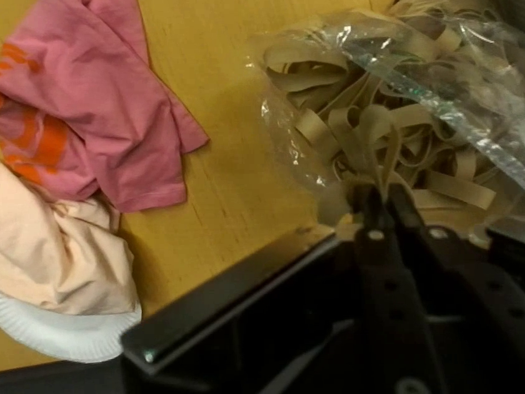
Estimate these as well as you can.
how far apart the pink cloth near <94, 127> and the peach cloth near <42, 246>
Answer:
142 mm
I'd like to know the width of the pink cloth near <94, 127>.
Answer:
161 mm
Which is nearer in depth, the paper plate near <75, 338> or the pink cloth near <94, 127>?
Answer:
the pink cloth
